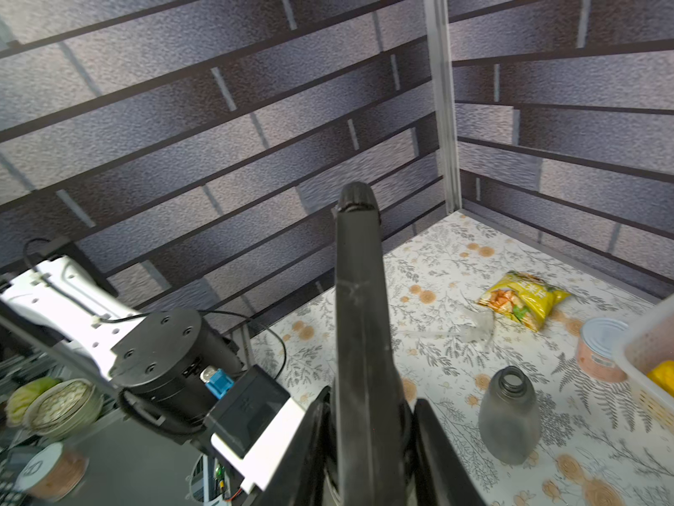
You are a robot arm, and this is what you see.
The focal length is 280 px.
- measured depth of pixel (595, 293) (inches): 20.2
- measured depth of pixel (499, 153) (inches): 26.9
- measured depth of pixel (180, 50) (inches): 20.8
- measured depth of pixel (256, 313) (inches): 31.8
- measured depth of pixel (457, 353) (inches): 20.8
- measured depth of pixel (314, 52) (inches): 23.7
